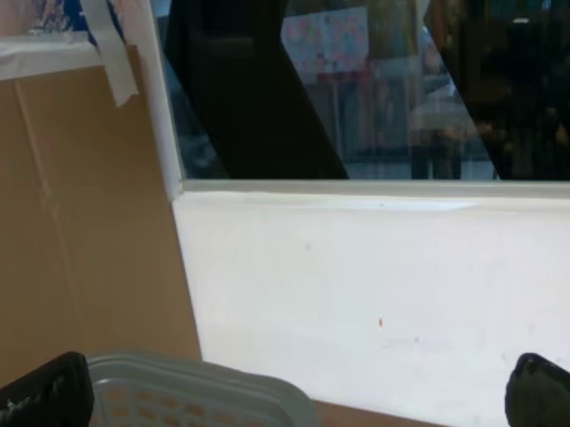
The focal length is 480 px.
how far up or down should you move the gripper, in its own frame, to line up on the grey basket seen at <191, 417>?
33.3 cm down.
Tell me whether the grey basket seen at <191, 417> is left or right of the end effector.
Left.
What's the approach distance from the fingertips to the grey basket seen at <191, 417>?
27.4 cm forward.
